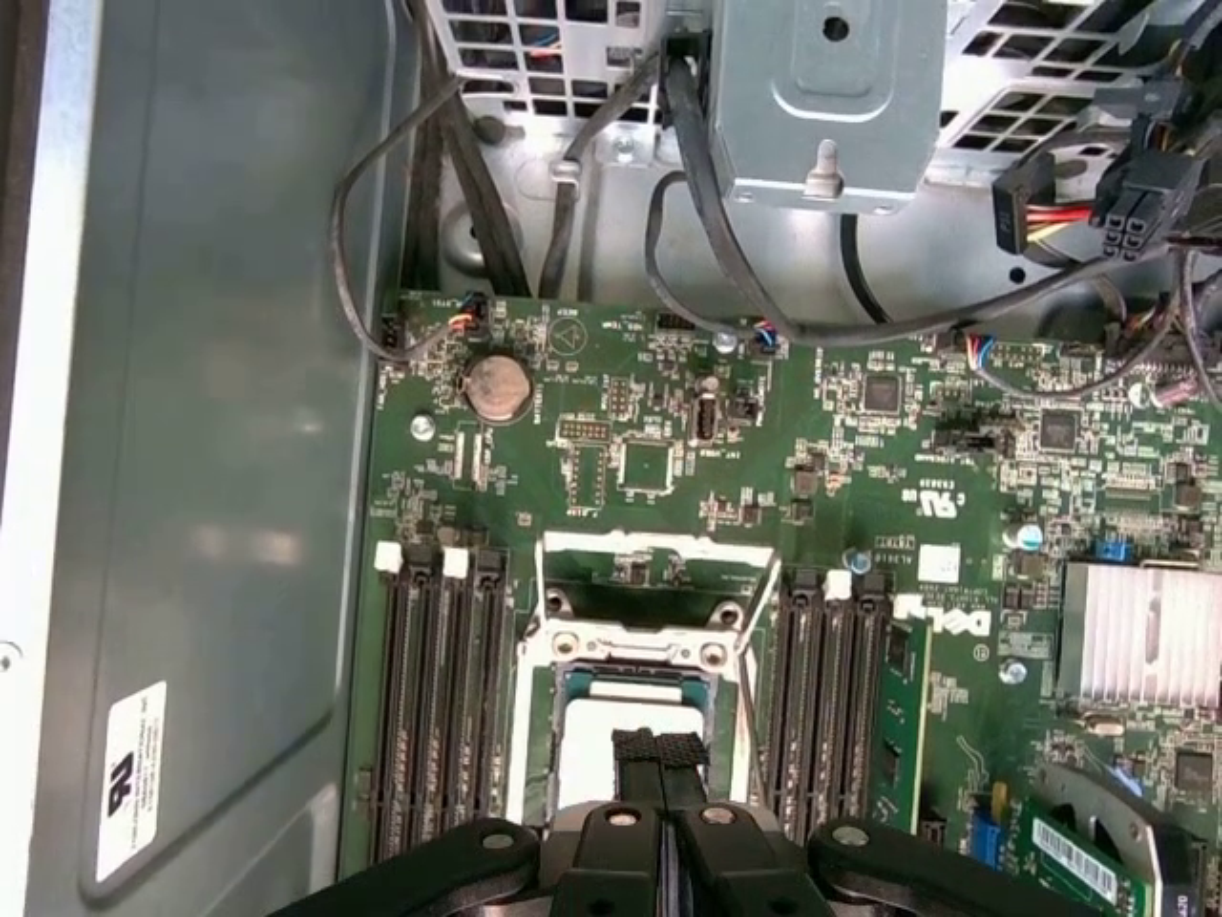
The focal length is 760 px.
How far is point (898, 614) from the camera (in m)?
0.224
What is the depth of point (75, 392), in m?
0.110
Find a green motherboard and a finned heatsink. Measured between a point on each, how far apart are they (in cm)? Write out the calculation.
Green motherboard: at (898, 516), depth ≈ 24.2 cm
Finned heatsink: at (1142, 625), depth ≈ 22.9 cm
Offset in the image plane ≈ 7.8 cm
Depth offset = 24.2 - 22.9 = 1.3 cm
Straight-line distance = √(offset in the image plane² + depth offset²) = √(7.8² + 1.3²) = 7.9 cm
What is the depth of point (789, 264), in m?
0.258
